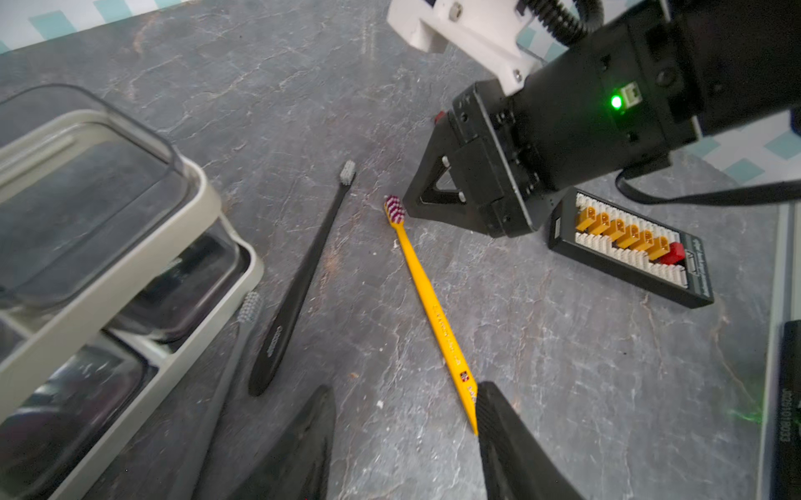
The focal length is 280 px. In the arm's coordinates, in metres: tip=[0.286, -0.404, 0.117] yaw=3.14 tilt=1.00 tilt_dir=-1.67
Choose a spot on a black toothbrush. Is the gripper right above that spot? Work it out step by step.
Black toothbrush: at (276, 339)
Where the gripper would land: (382, 407)
Gap right in the picture ~ -0.073 m
Gap up in the picture ~ 0.038 m
Picture right, in the arm's axes = (cos(yaw), sin(yaw)) = (cos(3.14), sin(3.14)) = (-1.000, 0.002)
Picture up, in the arm's axes = (-sin(yaw), cos(yaw)) = (-0.002, -1.000)
Move = gap right * picture right + gap up * picture up = -0.073 * (-1.000, 0.002) + 0.038 * (-0.002, -1.000) = (0.073, -0.038) m
New position = tip + move = (0.286, -0.404) + (0.073, -0.038) = (0.359, -0.442) m
Length of the move = sqrt(0.073**2 + (-0.038)**2) = 0.082 m
Lined up (within 0.02 m)? 0.082 >= 0.02, so no
